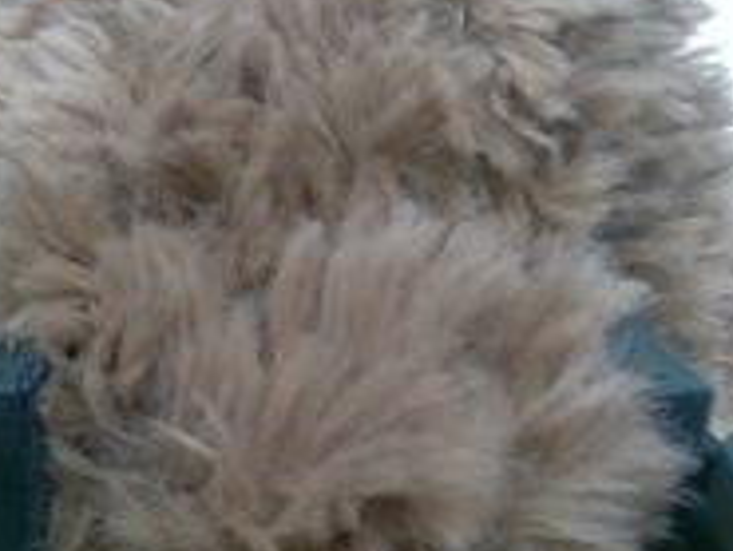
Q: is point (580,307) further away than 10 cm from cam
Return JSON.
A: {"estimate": false}
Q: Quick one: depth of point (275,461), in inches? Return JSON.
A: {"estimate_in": 2.7}
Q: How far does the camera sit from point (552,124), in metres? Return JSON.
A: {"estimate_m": 0.081}
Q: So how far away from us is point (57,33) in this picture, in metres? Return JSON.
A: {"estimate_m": 0.078}
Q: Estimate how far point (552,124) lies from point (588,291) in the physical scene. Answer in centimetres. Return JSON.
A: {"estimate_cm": 1.6}
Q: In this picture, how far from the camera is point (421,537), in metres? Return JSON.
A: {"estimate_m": 0.066}
